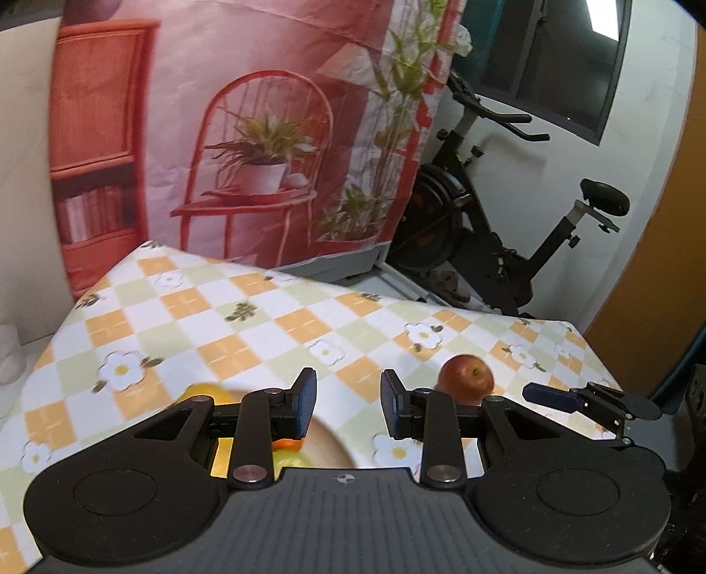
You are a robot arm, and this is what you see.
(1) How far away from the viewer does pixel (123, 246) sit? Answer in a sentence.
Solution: It's 60.1 cm away.
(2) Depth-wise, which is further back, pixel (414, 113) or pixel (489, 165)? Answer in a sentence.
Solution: That would be pixel (489, 165).
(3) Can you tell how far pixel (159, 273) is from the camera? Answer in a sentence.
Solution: Pixel (159, 273) sits about 42.7 cm away.
